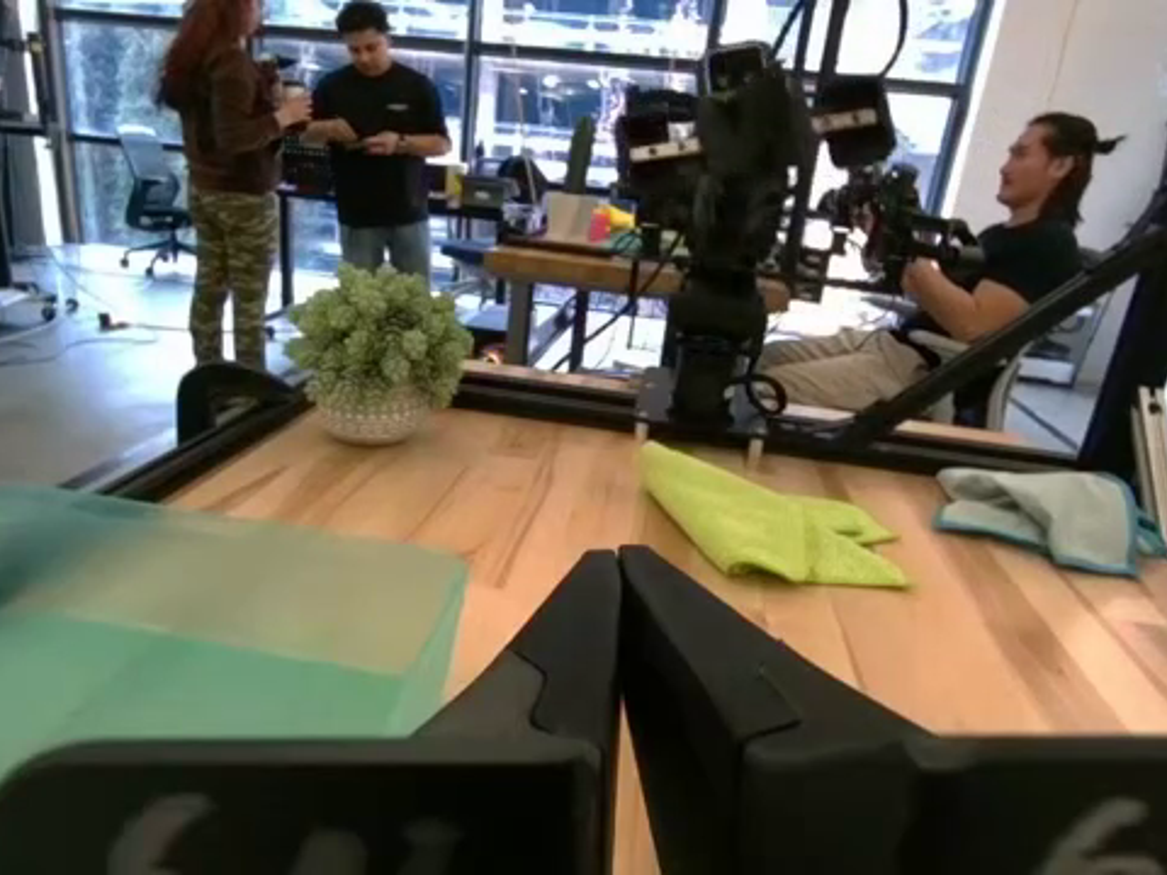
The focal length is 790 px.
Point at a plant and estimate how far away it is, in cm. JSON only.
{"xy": [382, 343], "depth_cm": 60.8}
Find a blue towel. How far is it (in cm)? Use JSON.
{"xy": [1063, 514], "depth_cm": 59.4}
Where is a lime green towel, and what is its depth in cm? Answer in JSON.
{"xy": [793, 535], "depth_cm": 55.0}
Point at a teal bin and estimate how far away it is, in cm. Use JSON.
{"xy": [37, 618], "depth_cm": 39.0}
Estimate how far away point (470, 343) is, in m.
0.66
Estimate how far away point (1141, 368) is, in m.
0.65
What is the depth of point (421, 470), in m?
0.62
